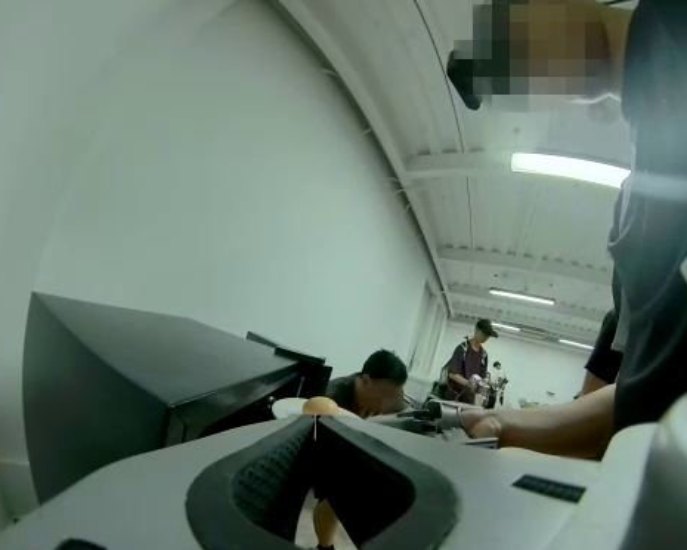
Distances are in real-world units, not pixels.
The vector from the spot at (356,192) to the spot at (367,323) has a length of 114 cm.
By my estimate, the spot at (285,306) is 120 cm from the camera.
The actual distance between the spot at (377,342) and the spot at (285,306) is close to 141 cm.
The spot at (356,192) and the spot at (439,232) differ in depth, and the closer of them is the spot at (356,192).
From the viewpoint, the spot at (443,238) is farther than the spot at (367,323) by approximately 120 cm.
